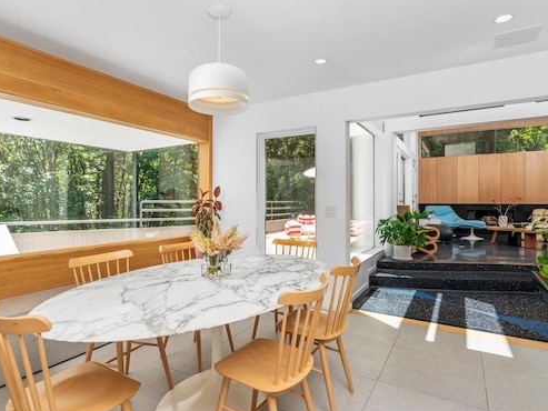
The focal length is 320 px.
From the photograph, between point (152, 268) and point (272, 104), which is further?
point (272, 104)

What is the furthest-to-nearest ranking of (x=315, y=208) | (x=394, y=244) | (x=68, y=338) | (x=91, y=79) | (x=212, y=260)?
(x=394, y=244) > (x=315, y=208) > (x=91, y=79) > (x=212, y=260) > (x=68, y=338)

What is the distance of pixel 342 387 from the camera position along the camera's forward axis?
2316 mm

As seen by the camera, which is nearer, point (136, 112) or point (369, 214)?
point (136, 112)

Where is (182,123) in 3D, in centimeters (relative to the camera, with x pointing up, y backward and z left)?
(110, -425, 123)

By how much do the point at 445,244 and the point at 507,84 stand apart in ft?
15.4

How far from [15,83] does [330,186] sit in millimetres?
3252

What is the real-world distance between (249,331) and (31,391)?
2.30 metres

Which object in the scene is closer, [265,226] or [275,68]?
[275,68]

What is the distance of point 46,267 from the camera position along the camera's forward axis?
2.92 meters

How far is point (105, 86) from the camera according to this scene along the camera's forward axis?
330cm

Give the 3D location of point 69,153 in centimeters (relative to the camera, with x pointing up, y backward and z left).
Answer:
(61, -367, 240)

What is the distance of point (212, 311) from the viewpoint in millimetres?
1558

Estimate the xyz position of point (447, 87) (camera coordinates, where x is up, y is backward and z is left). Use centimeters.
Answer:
(122, -333, -178)

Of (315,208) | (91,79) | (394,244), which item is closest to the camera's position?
(91,79)

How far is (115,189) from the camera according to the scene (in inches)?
160

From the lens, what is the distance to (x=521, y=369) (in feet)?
8.50

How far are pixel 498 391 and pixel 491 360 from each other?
0.50 m

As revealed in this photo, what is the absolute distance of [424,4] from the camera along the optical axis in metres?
2.21

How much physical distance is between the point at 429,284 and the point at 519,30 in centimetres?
338

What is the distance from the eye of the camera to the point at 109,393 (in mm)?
1398

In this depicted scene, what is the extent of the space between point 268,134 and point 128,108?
181cm

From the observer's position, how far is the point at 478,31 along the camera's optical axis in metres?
2.59
